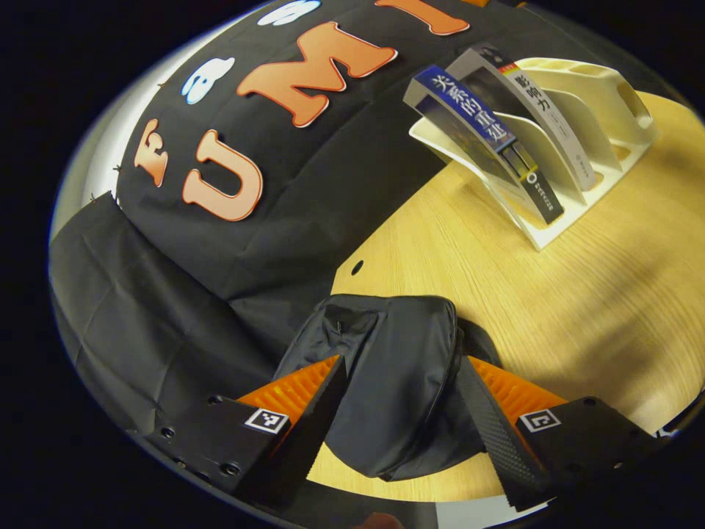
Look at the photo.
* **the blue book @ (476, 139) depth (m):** 0.192
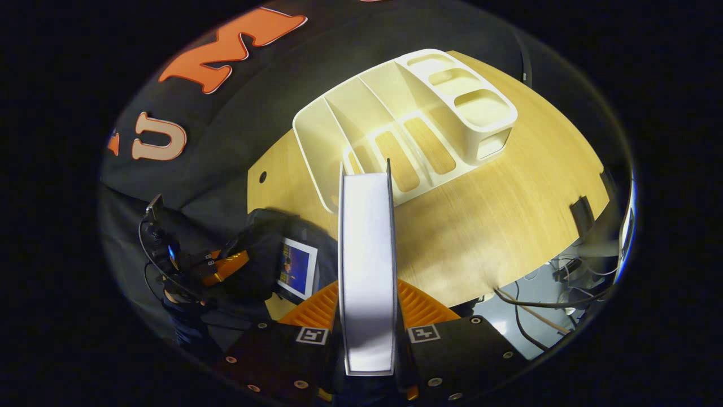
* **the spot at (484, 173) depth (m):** 0.282
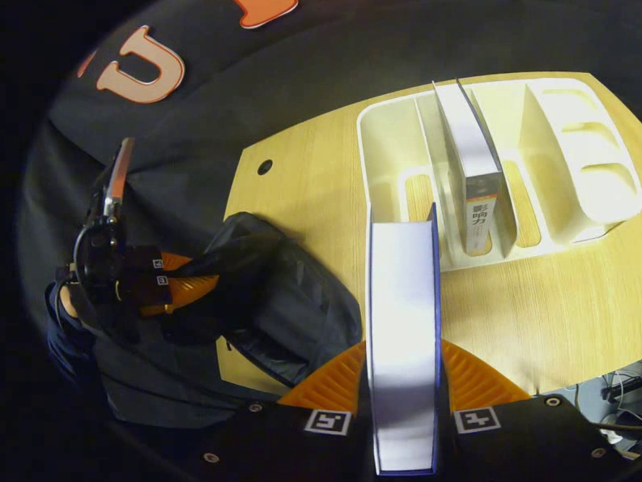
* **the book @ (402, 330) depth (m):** 0.106
